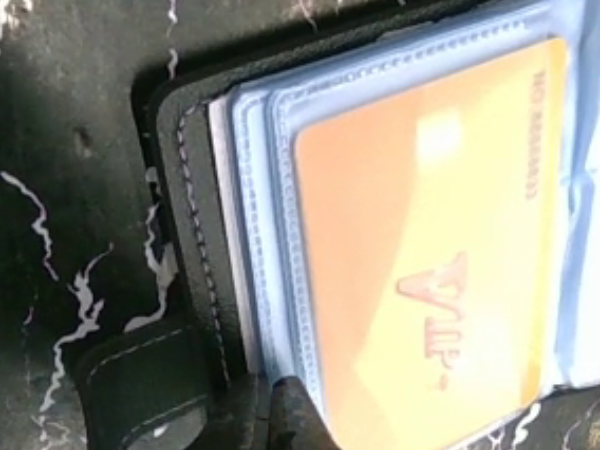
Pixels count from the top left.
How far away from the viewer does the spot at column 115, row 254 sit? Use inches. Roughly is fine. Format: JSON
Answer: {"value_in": 5}
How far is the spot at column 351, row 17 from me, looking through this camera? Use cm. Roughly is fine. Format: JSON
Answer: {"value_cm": 13}
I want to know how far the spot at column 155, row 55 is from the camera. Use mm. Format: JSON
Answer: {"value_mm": 119}
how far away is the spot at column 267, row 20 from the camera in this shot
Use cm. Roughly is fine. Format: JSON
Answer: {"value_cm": 13}
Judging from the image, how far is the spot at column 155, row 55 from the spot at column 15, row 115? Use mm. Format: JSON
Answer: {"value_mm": 21}
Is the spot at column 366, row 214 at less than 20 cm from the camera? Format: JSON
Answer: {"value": true}
